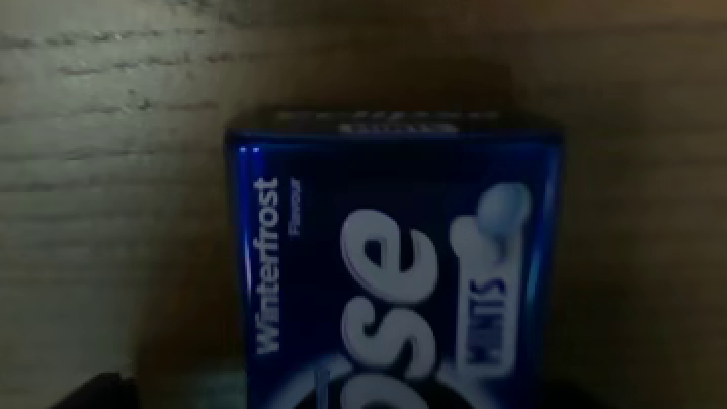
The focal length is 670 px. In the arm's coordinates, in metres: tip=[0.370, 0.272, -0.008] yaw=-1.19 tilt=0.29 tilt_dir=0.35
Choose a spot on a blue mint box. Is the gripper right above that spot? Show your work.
Blue mint box: at (395, 310)
Spot straight below the gripper: (346, 377)
Offset right in the picture ≈ 0.006 m
Offset up in the picture ≈ 0.019 m
Picture right, in the arm's axes = (cos(yaw), sin(yaw)) = (cos(-1.19), sin(-1.19)) = (0.372, -0.928)
Picture up, in the arm's axes = (-sin(yaw), cos(yaw)) = (0.928, 0.372)
Move = offset right × picture right + offset up × picture up = 0.006 × (0.372, -0.928) + 0.019 × (0.928, 0.372) = (0.020, 0.001) m
Target = tip + move = (0.370, 0.272) + (0.020, 0.001) = (0.390, 0.273) m
Length of the move = √(0.020² + 0.001²) = 0.02002 m
Lined up (within 0.02 m)? 0.02002 ≥ 0.02, so no
